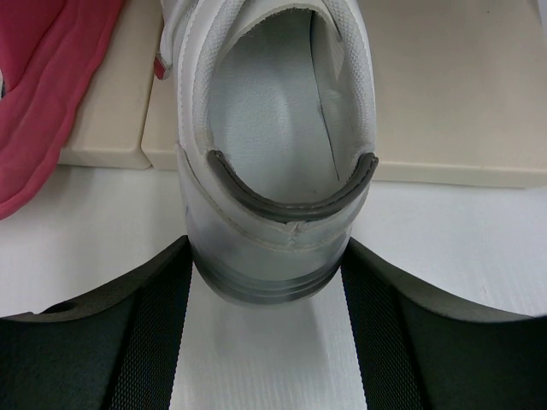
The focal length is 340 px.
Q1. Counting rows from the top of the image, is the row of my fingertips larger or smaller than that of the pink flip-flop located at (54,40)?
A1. Larger

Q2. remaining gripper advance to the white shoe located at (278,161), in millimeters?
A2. About 45 mm

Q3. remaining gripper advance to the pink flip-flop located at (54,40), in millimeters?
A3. About 83 mm

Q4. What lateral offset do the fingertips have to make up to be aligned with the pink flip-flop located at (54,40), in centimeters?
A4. Left by 10.2 cm

